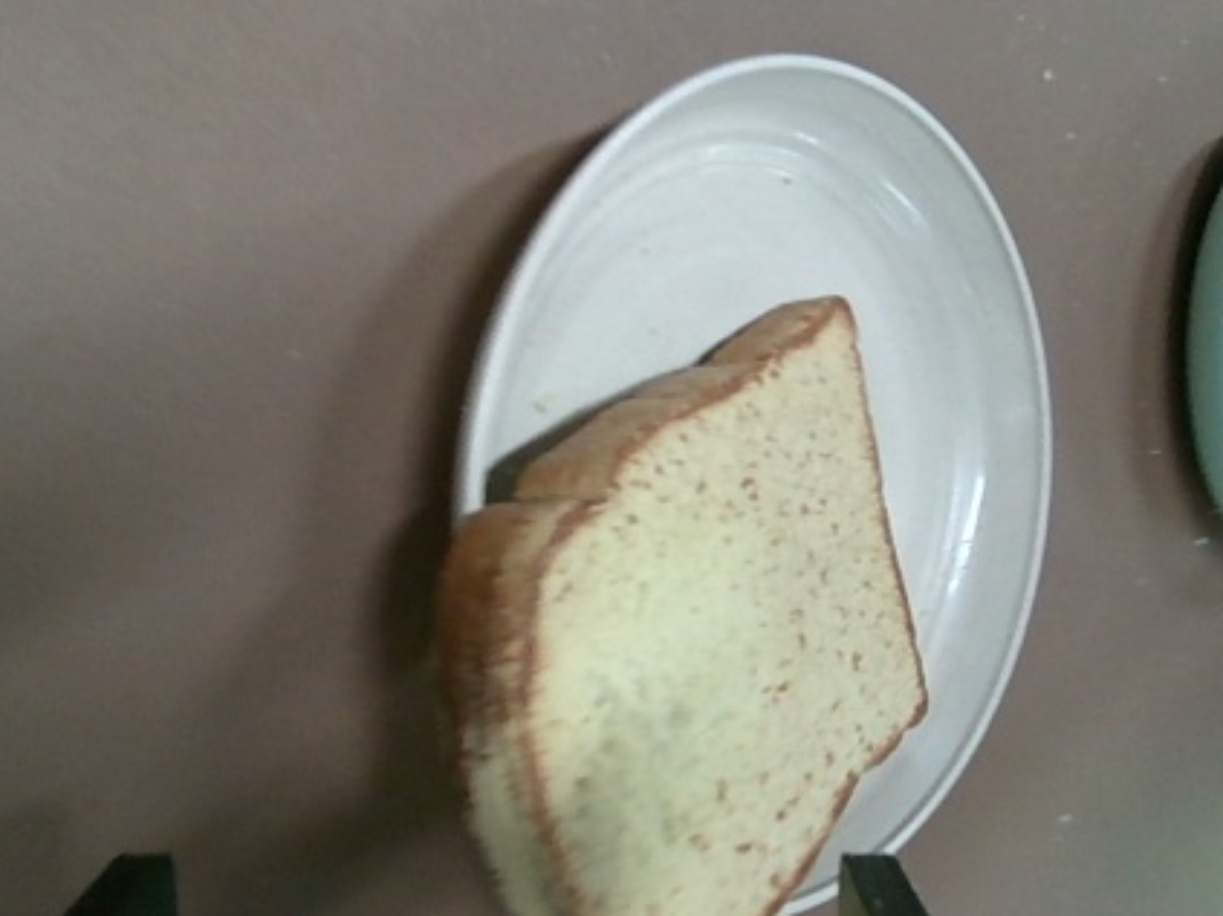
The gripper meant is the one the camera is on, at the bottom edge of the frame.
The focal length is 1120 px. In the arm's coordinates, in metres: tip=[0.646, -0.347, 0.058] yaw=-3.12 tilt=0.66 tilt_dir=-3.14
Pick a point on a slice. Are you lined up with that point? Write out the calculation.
Slice: at (695, 645)
Where the gripper would land if lowered straight down: (318, 751)
Error right in the picture ≈ 0.065 m
Error up in the picture ≈ 0.017 m
Picture right, in the arm's axes = (cos(yaw), sin(yaw)) = (cos(-3.12), sin(-3.12)) = (-1.000, -0.022)
Picture up, in the arm's axes = (-sin(yaw), cos(yaw)) = (0.022, -1.000)
Move = error right × picture right + error up × picture up = 0.065 × (-1.000, -0.022) + 0.017 × (0.022, -1.000) = (-0.065, -0.018) m
Goal = tip + move = (0.646, -0.347) + (-0.065, -0.018) = (0.581, -0.365) m
Distance to move = √((-0.065)² + (-0.018)²) = 0.067 m
Lined up (within 0.02 m)? 0.067 ≥ 0.02, so no
